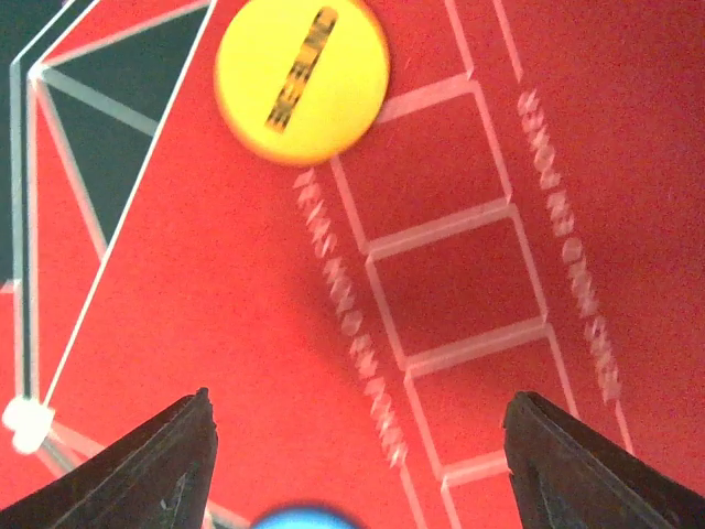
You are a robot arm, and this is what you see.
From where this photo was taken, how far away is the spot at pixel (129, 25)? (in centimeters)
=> 12.5 cm
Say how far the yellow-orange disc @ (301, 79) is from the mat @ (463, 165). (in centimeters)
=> 5.2 cm
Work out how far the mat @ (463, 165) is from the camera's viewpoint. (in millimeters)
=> 125 mm
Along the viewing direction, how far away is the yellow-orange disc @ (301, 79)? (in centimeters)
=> 12.1 cm
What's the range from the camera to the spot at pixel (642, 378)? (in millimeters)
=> 128 mm
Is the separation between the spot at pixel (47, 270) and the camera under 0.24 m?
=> Yes
